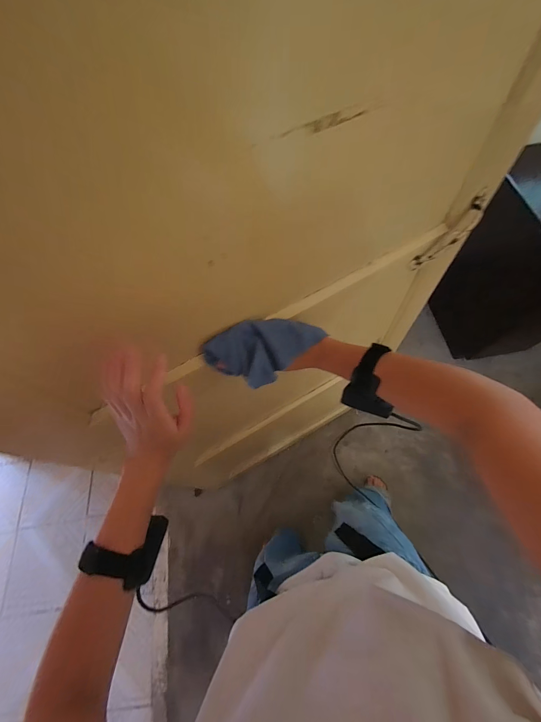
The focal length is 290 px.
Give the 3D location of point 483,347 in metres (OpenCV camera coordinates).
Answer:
(0.988, -0.063, 1.360)

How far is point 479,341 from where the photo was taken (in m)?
1.355

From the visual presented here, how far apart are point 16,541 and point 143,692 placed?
80.1 cm

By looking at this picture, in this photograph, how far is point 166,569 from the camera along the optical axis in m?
1.179

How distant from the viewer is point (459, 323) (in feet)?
4.671

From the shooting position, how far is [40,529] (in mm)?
1318

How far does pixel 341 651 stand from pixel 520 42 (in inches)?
24.10

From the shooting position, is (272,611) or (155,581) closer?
(272,611)

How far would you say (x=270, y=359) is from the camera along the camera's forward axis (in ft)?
1.347

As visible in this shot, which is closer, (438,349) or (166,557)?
(166,557)

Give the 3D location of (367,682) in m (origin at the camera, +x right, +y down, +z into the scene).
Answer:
(0.066, 0.218, 0.198)

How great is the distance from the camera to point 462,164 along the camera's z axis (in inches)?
16.07

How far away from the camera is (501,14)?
30.6 centimetres

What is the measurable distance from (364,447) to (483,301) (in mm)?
818

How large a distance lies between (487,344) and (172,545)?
1.633 m

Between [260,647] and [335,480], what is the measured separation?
107.9 cm

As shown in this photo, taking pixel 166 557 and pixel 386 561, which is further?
pixel 166 557

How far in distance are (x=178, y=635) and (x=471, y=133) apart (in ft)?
5.199

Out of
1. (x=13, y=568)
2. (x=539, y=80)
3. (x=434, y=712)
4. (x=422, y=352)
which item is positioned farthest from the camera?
(x=422, y=352)

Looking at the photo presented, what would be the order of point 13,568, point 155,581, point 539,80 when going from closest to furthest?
1. point 539,80
2. point 155,581
3. point 13,568

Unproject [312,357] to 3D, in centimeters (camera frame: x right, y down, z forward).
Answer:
(6.2, -0.5, 42.7)

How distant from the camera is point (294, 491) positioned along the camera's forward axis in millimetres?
1319

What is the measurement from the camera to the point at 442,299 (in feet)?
4.892
